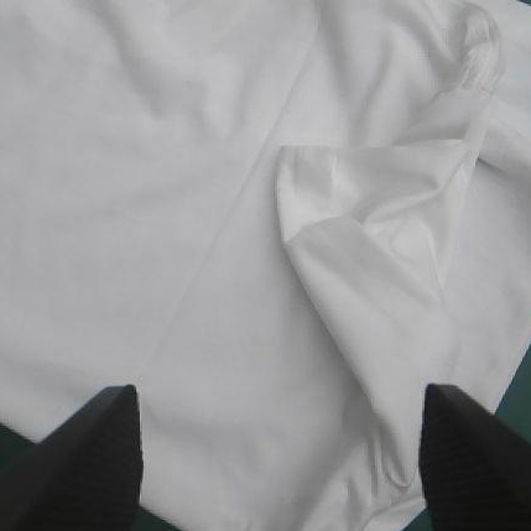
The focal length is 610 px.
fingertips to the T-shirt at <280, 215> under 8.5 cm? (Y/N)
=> N
